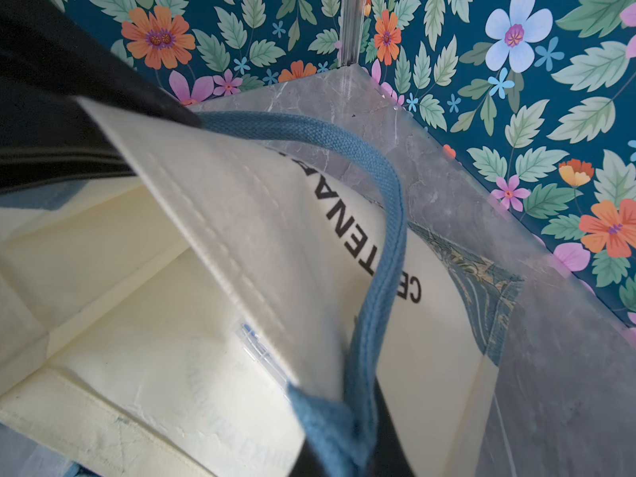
At what distance from the camera does the spot at (533, 303) appear? In cm, please.
around 33.8 cm
the depth at the spot at (100, 384)? In cm, please.
around 24.8 cm
Between the spot at (565, 25) and the spot at (538, 138), what's closest to the camera?
the spot at (565, 25)
